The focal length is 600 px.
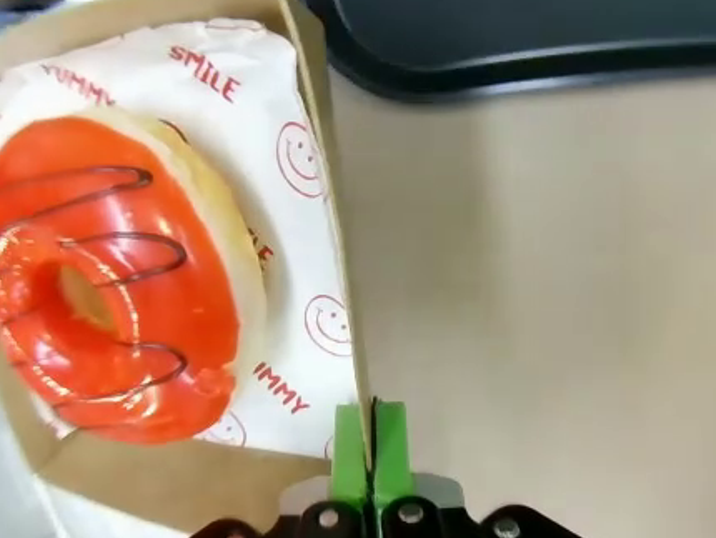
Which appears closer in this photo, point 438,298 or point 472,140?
point 472,140

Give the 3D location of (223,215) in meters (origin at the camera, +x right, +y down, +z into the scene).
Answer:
(-0.029, -0.011, 0.127)

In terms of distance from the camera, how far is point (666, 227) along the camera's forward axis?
251mm

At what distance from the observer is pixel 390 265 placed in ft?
0.98

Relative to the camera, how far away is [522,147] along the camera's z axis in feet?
0.86

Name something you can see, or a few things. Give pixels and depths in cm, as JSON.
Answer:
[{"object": "donut", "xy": [109, 282], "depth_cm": 12.8}]

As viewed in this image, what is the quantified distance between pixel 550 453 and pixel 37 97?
28.8cm

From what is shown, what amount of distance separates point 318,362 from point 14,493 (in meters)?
0.39

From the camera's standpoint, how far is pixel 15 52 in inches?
5.21

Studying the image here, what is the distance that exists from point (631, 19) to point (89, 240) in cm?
23.0

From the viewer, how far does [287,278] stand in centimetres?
14.1

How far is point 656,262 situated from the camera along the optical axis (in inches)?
10.12

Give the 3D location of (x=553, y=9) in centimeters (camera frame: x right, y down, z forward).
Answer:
(8.6, -11.2, 23.7)

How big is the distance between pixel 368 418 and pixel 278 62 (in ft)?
0.27

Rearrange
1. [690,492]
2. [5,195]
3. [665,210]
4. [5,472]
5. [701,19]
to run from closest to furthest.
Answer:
1. [5,195]
2. [701,19]
3. [665,210]
4. [690,492]
5. [5,472]

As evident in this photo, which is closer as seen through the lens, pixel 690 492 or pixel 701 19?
pixel 701 19

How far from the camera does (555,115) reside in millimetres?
252

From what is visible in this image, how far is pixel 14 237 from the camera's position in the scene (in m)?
0.13
